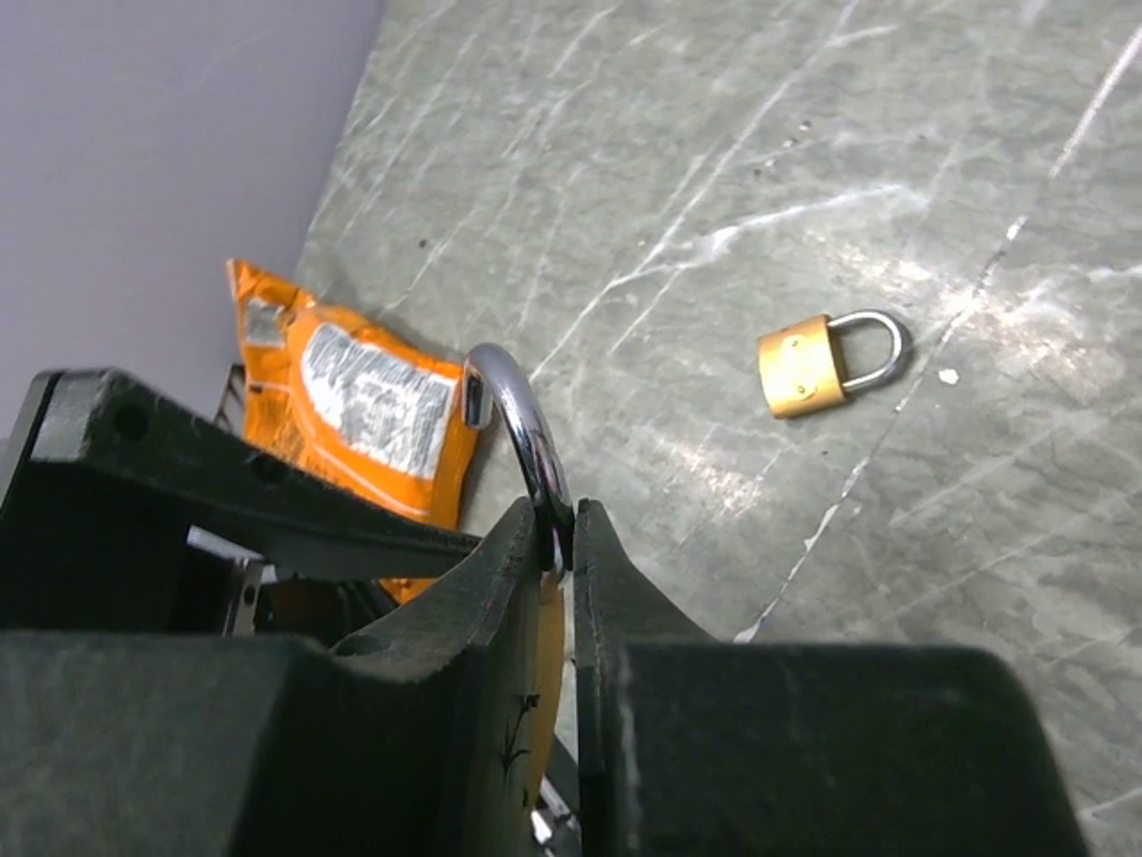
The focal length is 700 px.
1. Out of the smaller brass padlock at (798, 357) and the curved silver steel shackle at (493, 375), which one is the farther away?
The smaller brass padlock
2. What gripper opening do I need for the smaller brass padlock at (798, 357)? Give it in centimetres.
3.3 centimetres
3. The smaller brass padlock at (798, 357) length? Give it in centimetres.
5.9 centimetres
